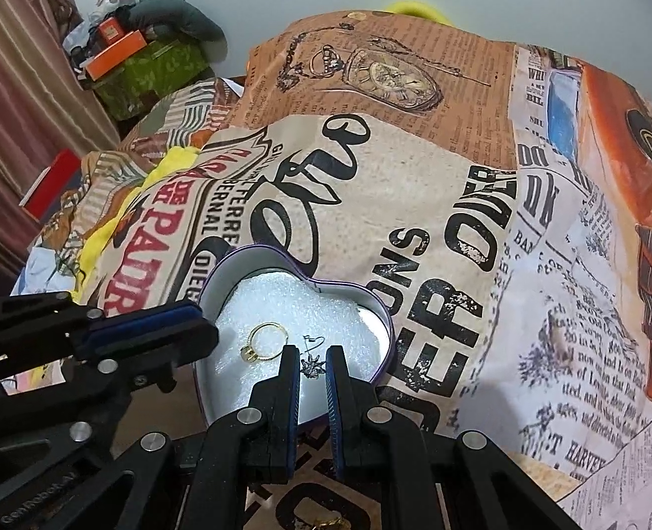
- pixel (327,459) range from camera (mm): 130
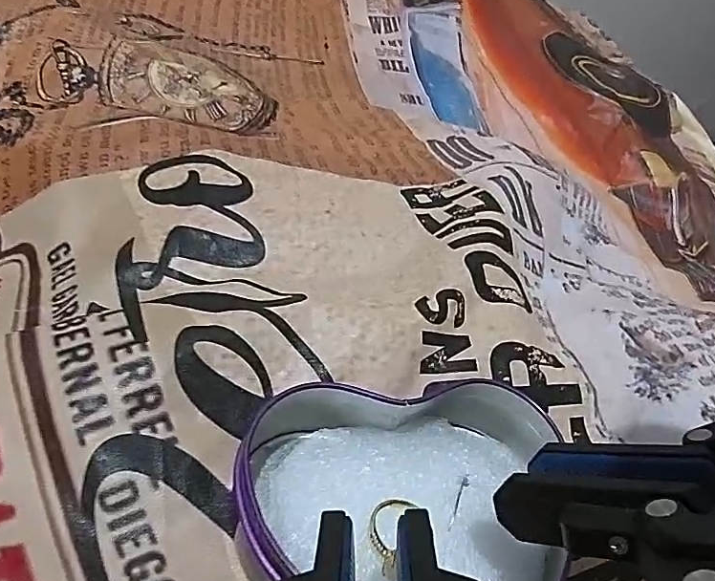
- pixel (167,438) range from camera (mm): 175
